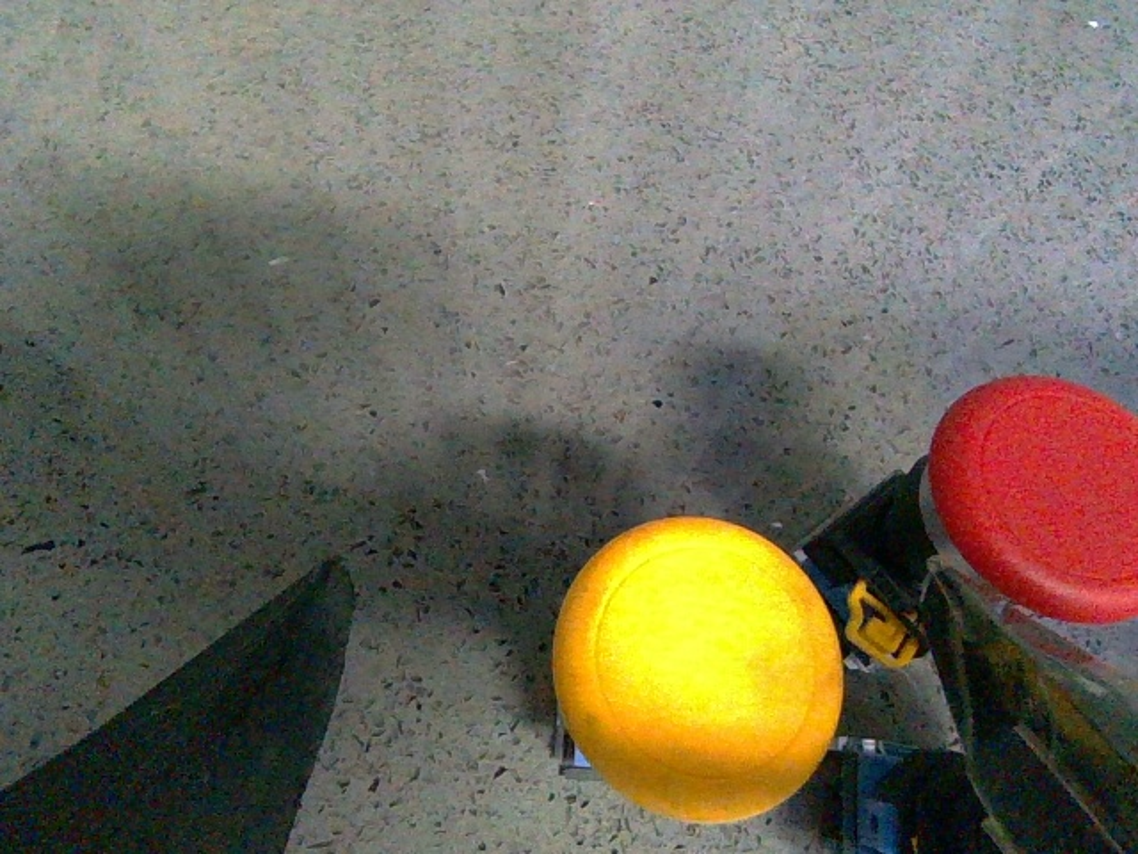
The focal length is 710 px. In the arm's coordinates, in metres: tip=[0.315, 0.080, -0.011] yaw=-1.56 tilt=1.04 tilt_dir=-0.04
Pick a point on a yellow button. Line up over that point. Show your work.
Yellow button: pixel (697, 657)
Going straight down, the gripper lands at: (630, 587)
Error right in the picture ≈ 0.006 m
Error up in the picture ≈ -0.012 m
Picture right, in the arm's axes = (cos(yaw), sin(yaw)) = (cos(-1.56), sin(-1.56)) = (0.011, -1.000)
Picture up, in the arm's axes = (-sin(yaw), cos(yaw)) = (1.000, 0.011)
Move = error right × picture right + error up × picture up = 0.006 × (0.011, -1.000) + (-0.012) × (1.000, 0.011) = (-0.012, -0.006) m
Goal = tip + move = (0.315, 0.080) + (-0.012, -0.006) = (0.303, 0.074) m
Length of the move = √((-0.012)² + (-0.006)²) = 0.013 m
Lined up before moving (within 0.02 m)? 0.013 < 0.02, so yes
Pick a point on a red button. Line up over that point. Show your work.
Red button: pixel (1033, 461)
Going straight down, the gripper lands at: (630, 587)
Error right in the picture ≈ 0.056 m
Error up in the picture ≈ 0.015 m
Picture right, in the arm's axes = (cos(yaw), sin(yaw)) = (cos(-1.56), sin(-1.56)) = (0.011, -1.000)
Picture up, in the arm's axes = (-sin(yaw), cos(yaw)) = (1.000, 0.011)
Move = error right × picture right + error up × picture up = 0.056 × (0.011, -1.000) + 0.015 × (1.000, 0.011) = (0.016, -0.056) m
Goal = tip + move = (0.315, 0.080) + (0.016, -0.056) = (0.331, 0.024) m
Length of the move = √(0.016² + (-0.056)²) = 0.058 m
Lined up before moving (within 0.02 m)? 0.058 ≥ 0.02, so no
